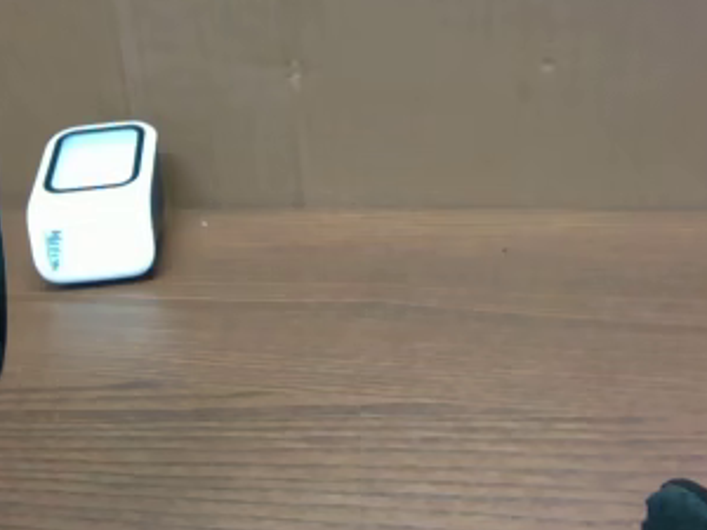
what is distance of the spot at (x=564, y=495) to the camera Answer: 35.0 cm
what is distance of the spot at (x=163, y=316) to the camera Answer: 50.4 cm
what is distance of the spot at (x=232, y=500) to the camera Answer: 35.3 cm
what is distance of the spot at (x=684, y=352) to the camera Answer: 44.0 cm
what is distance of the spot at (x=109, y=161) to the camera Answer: 55.7 cm
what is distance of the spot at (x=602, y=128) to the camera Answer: 58.2 cm
